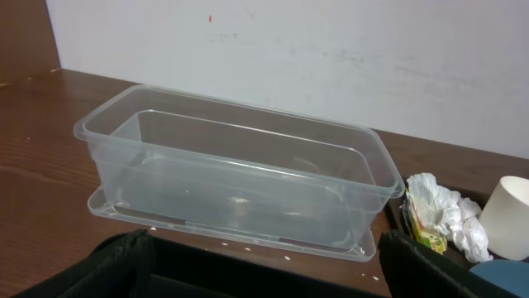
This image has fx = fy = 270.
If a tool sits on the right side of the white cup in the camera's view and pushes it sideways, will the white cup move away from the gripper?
No

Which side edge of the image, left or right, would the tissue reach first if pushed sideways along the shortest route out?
Right

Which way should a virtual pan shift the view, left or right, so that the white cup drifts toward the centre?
Right

